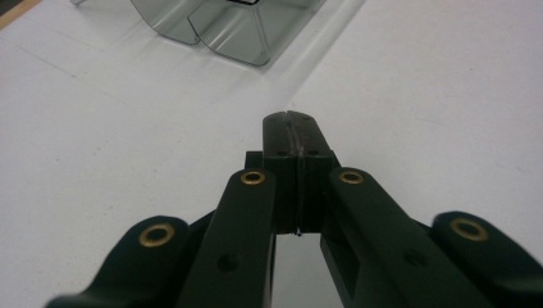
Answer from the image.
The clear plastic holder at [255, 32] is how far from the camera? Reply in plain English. From the lens, the clear plastic holder at [255, 32] is about 146 mm away.
